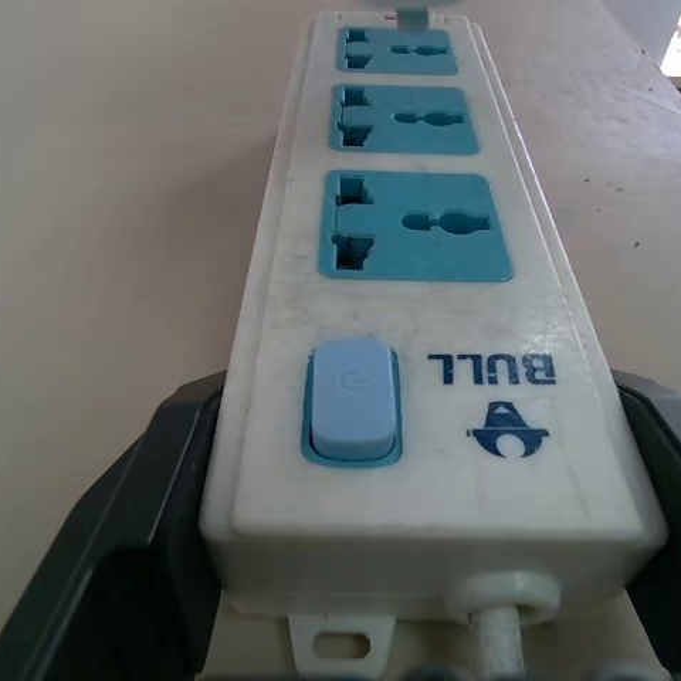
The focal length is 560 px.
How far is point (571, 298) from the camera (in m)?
0.090
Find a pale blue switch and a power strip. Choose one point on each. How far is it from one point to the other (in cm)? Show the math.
Pale blue switch: pixel (355, 400), depth ≈ 7.3 cm
Power strip: pixel (427, 460), depth ≈ 7.0 cm
Offset across the image ≈ 1.1 cm
Depth offset = 7.3 - 7.0 = 0.3 cm
Straight-line distance = √(offset across the image² + depth offset²) = √(1.1² + 0.3²) = 1.1 cm
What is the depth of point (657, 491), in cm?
6.9
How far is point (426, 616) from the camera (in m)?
0.083
